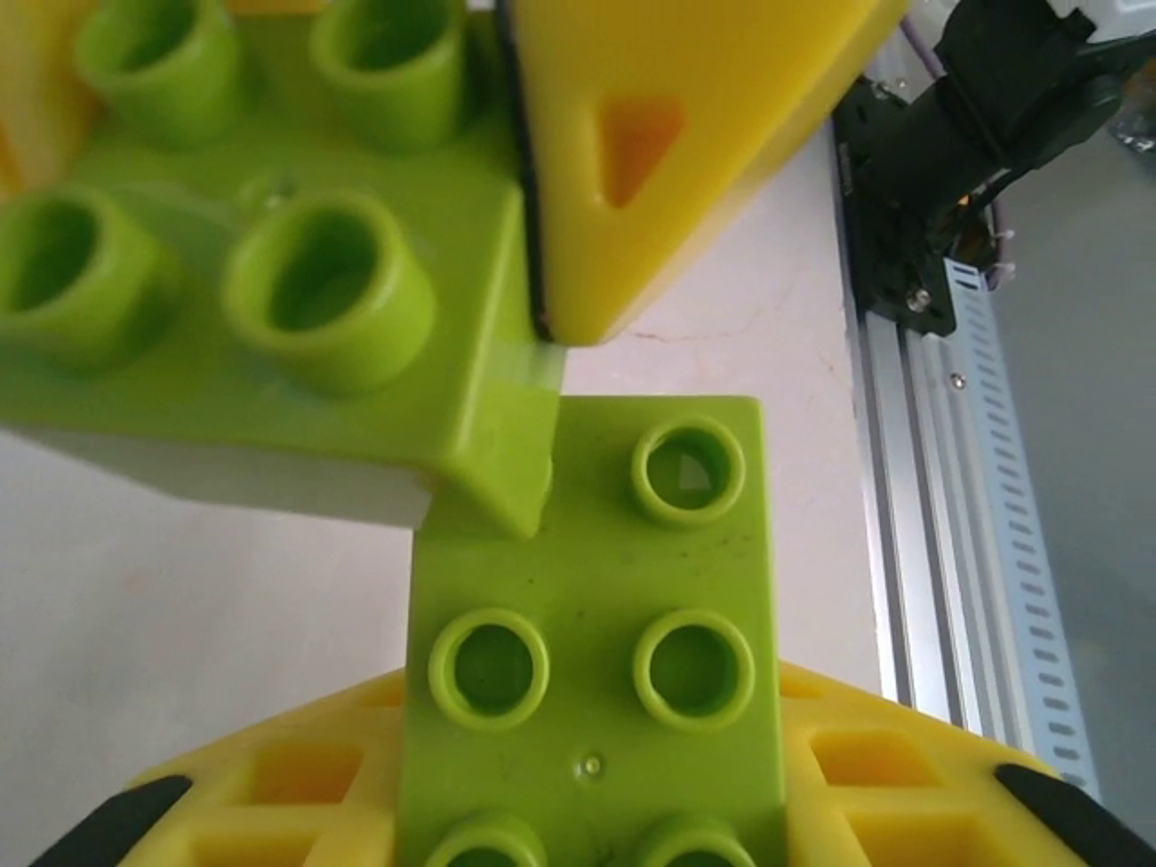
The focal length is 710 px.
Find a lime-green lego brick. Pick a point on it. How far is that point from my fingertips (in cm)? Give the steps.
Where the fingertips would meet: at (590, 696), depth ≈ 9.4 cm
Lime-green lego brick: at (535, 748), depth ≈ 5.7 cm
Forward = object depth - fingertip depth = 5.7 - 9.4 = -3.7 cm
Right of the fingertips ≈ -0.5 cm
Down from the fingertips ≈ -0.9 cm
Total distance = √(forward² + right² + down²) = √((-3.7)² + (-0.5)² + (-0.9)²) = 3.8 cm
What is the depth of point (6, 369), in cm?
3.9
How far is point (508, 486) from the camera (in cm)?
4.7
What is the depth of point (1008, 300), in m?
0.463
